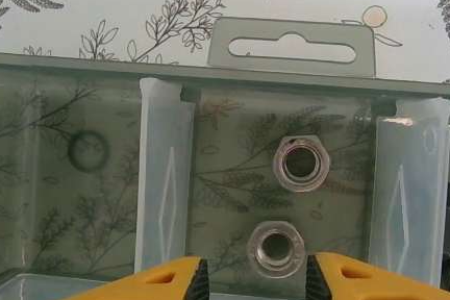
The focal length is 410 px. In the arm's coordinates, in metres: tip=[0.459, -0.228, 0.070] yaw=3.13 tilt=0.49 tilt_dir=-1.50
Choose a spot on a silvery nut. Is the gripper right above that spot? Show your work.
Silvery nut: at (277, 245)
Where the gripper would land: (265, 225)
Error right in the image ≈ 0.004 m
Error up in the image ≈ -0.007 m
Image right, in the arm's axes = (cos(yaw), sin(yaw)) = (cos(3.13), sin(3.13)) = (-1.000, 0.012)
Image up, in the arm's axes = (-sin(yaw), cos(yaw)) = (-0.012, -1.000)
Move = error right * image right + error up * image up = 0.004 * (-1.000, 0.012) + (-0.007) * (-0.012, -1.000) = (-0.004, 0.007) m
New position = tip + move = (0.459, -0.228) + (-0.004, 0.007) = (0.455, -0.221) m
Length of the move = sqrt((-0.004)^2 + 0.007^2) = 0.008 m
Lined up (within 0.02 m)? 0.008 < 0.02, so yes
